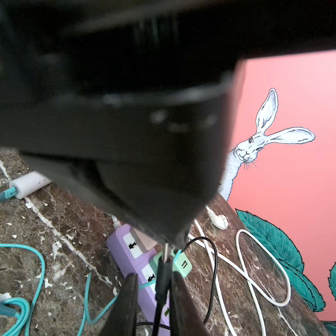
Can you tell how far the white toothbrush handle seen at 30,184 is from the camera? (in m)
Approximately 0.237 metres.
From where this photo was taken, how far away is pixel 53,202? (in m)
Approximately 0.262 metres.
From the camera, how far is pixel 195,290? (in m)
Approximately 0.331 metres.
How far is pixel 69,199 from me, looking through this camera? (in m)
Approximately 0.280 metres.
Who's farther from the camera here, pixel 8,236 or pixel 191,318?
Pixel 8,236.
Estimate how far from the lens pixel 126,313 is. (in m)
Approximately 0.066 metres.
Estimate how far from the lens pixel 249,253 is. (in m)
Approximately 0.510 metres.
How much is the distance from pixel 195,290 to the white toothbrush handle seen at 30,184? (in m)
Approximately 0.308 metres.
